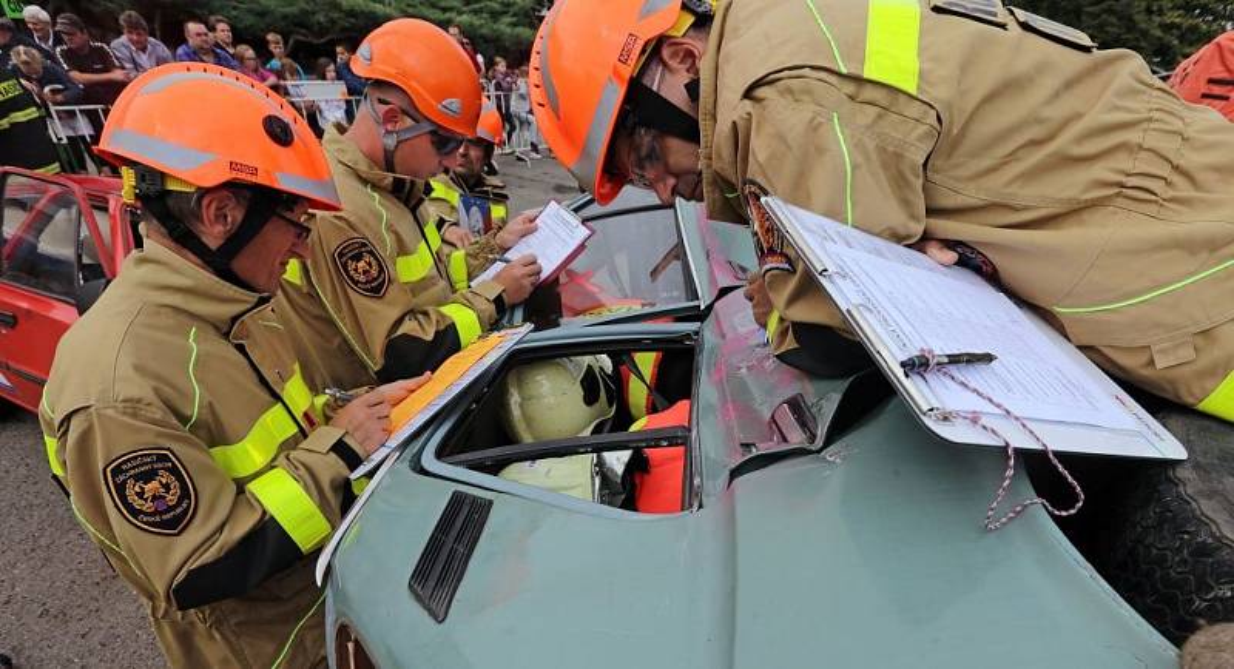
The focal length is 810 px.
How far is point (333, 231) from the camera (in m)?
1.576
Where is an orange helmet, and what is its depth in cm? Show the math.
Pixel: (216, 137)
Endpoints: (114, 107), (327, 165)
Span in the image = sqrt((327 - 114)^2 + (165 - 107)^2) = 221 px
Real span ≈ 31.3 cm
Distance from the camera = focal length * real span / span in the image = 810 * 31.3 / 221 = 114.7 cm
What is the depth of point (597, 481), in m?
1.206
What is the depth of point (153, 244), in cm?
116.9
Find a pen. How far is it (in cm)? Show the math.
Pixel: (944, 361)
Endpoints: (900, 364), (997, 356)
Span in the image = sqrt((997 - 900)^2 + (364 - 356)^2) = 97 px
Real span ≈ 8.5 cm
Distance from the camera = focal length * real span / span in the image = 810 * 8.5 / 97 = 71.0 cm
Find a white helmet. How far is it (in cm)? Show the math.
Pixel: (559, 398)
Endpoints: (502, 413), (614, 381)
Span in the image = sqrt((614 - 502)^2 + (413 - 381)^2) = 116 px
Real span ≈ 22.2 cm
Distance from the camera = focal length * real span / span in the image = 810 * 22.2 / 116 = 155.0 cm
